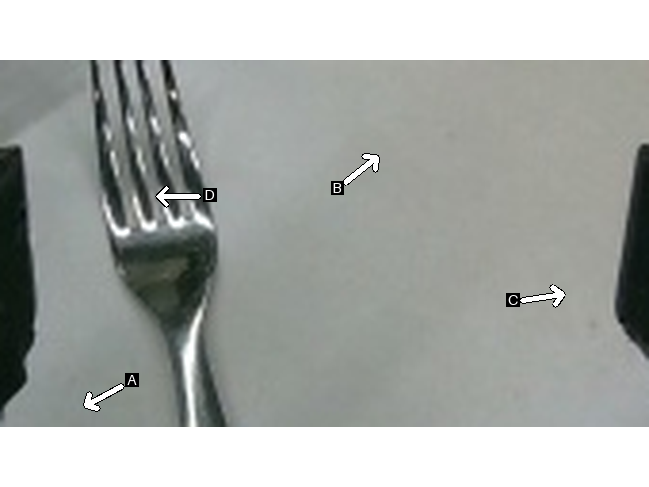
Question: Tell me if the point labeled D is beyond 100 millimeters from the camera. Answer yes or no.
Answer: yes

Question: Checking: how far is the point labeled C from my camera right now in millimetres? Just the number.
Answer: 201

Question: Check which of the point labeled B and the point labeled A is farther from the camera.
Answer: point labeled B

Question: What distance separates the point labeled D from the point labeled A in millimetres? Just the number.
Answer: 50

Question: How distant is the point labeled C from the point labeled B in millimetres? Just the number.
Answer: 55

